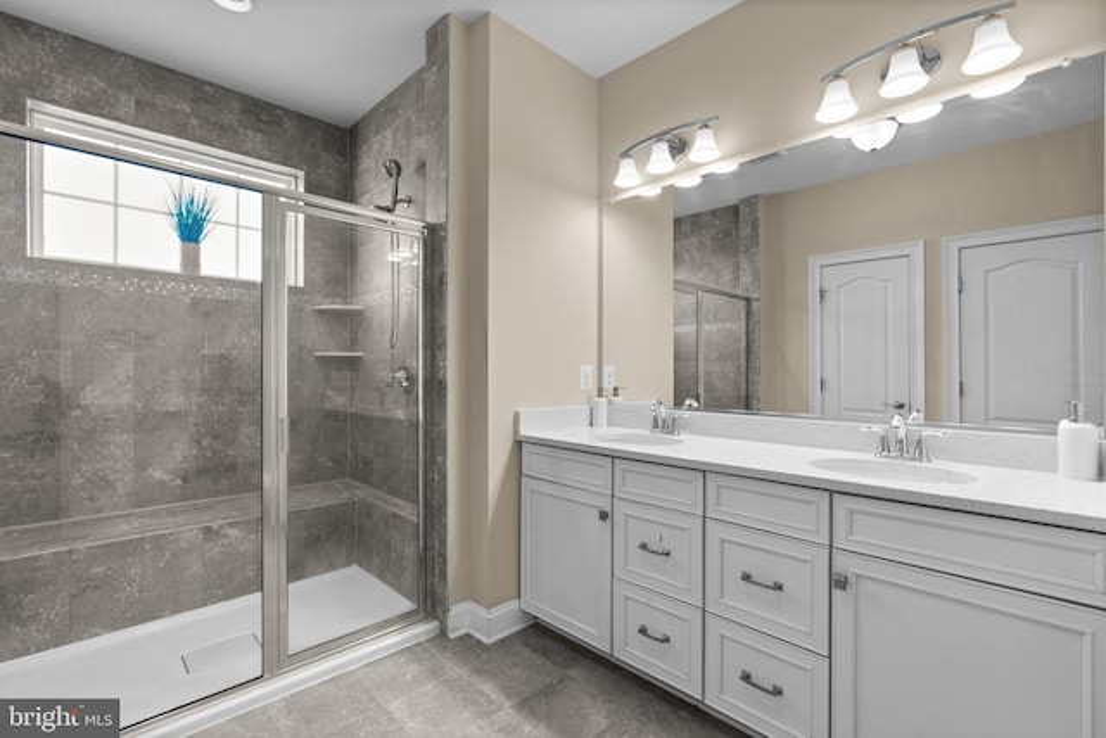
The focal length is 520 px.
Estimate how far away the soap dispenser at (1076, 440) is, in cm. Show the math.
Endpoints: (1078, 401), (1078, 480)
Physical span ≈ 20.6 cm
Span in pixels = 480 - 401 = 79 px
Depth = focal length · physical span / span in pixels = 520 · 20.6 / 79 = 135.6 cm
